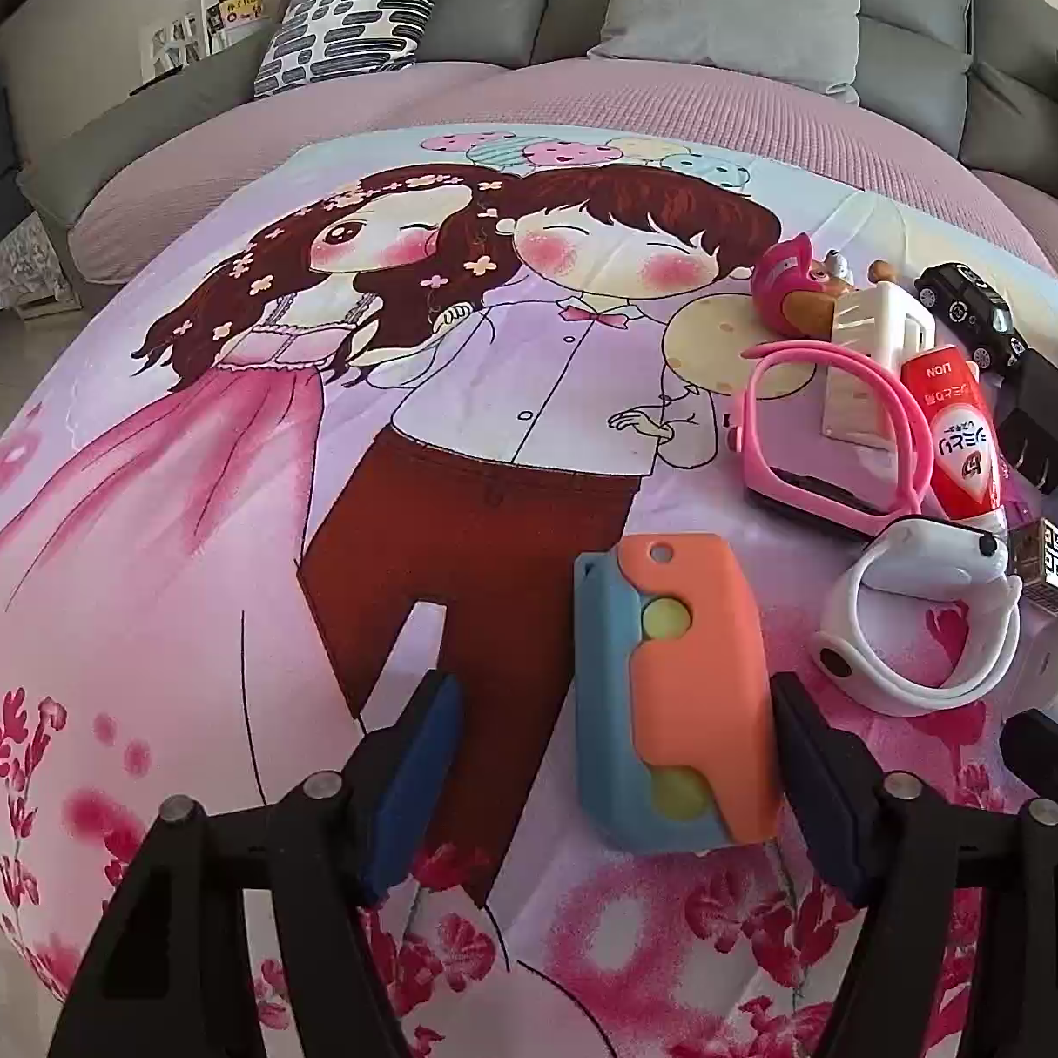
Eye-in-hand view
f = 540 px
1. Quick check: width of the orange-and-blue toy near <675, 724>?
39 millimetres.
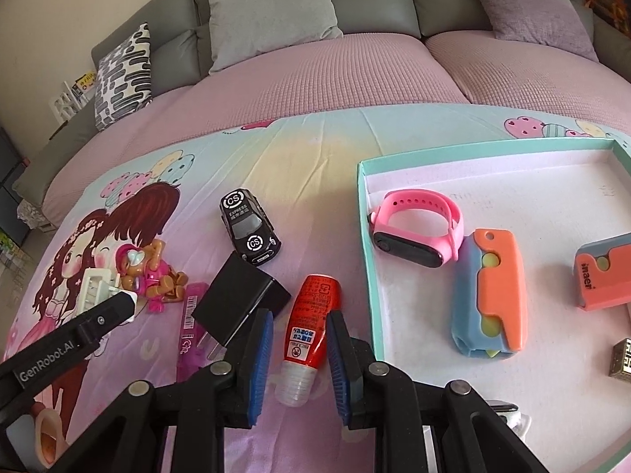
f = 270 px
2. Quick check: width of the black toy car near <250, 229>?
30 millimetres.
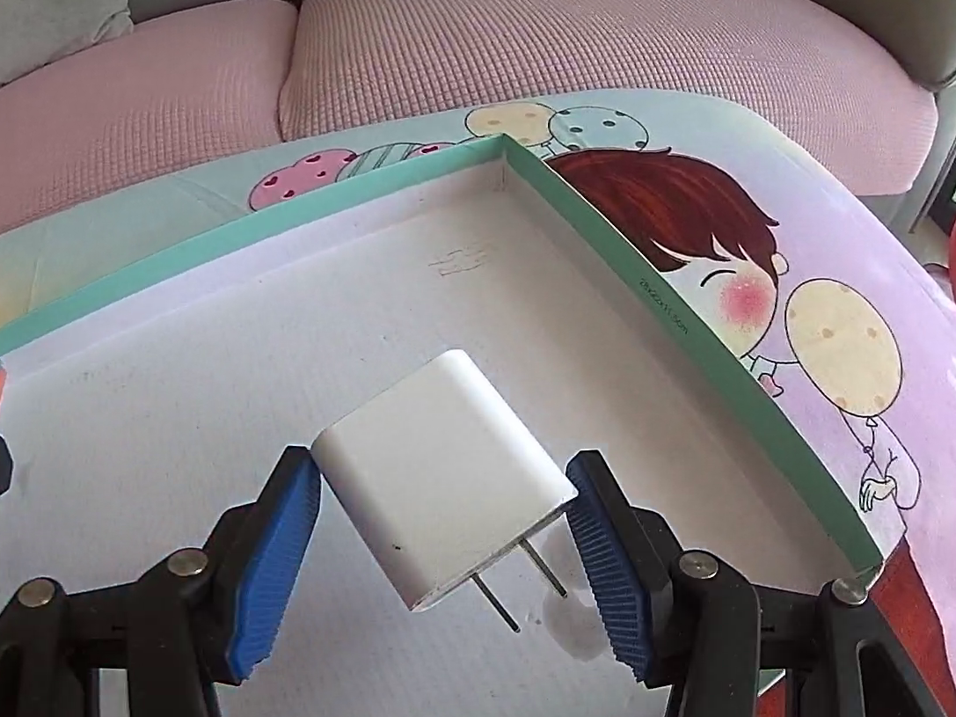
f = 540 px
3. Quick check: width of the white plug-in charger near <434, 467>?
40 millimetres.
